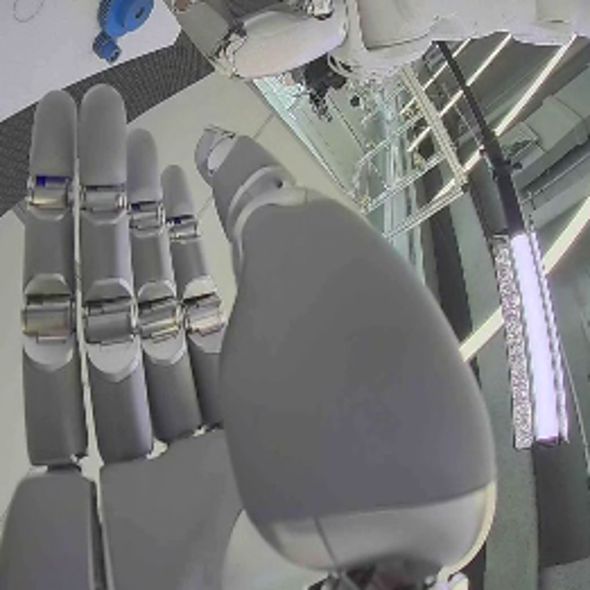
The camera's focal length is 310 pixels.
Operator: Estimate how far from the lens pixel (x=446, y=240) is. Measure in mm.
Robot: 2517
Operator: Is it pixel (x=41, y=41) or pixel (x=5, y=53) that's closer to the camera?
Robot: pixel (x=5, y=53)
Operator: Taking 530 mm as the threshold, is pixel (x=166, y=48) beyond it from the camera? (yes/no)
Robot: no
Operator: Find the depth of pixel (x=471, y=299). Measure in mm.
Robot: 2231
Operator: Range to pixel (x=16, y=127) in mm?
Robot: 175
Operator: Give the depth of pixel (x=55, y=50) relative to the camera. Measure in mm.
Robot: 157
Operator: I want to know how far pixel (x=16, y=127) is from pixel (x=446, y=240). Measure in mm.
Robot: 2839
